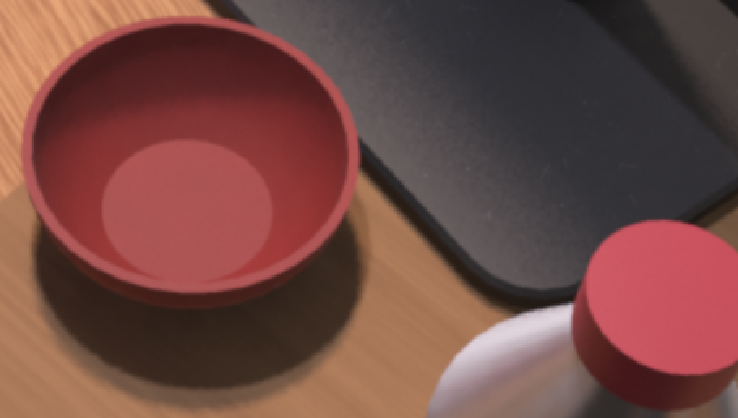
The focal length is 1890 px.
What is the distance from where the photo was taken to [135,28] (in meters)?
0.552

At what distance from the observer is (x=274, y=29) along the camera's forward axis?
59.1 centimetres

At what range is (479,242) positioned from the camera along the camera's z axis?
0.556m

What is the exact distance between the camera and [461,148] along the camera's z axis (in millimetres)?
574

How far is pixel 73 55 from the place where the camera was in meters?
0.544

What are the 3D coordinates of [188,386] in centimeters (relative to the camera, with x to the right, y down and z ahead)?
(-5.0, 5.0, 53.0)

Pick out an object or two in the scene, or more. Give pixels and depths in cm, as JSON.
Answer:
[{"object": "bowl", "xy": [190, 161], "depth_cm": 56.7}]

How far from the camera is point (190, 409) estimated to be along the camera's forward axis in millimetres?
526

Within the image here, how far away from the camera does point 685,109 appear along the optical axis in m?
0.591

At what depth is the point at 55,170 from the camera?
0.544 meters
